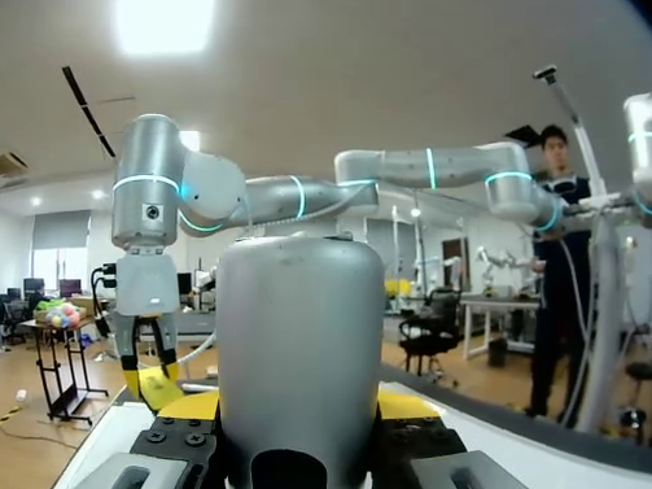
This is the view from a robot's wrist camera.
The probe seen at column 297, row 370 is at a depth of six centimetres.
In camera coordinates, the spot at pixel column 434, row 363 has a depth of two hundred forty-seven centimetres.
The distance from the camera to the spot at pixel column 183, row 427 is six centimetres.
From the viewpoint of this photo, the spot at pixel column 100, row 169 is two hundred seventy-seven centimetres away.
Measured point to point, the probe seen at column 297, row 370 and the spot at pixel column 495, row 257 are four hundred twelve centimetres apart.
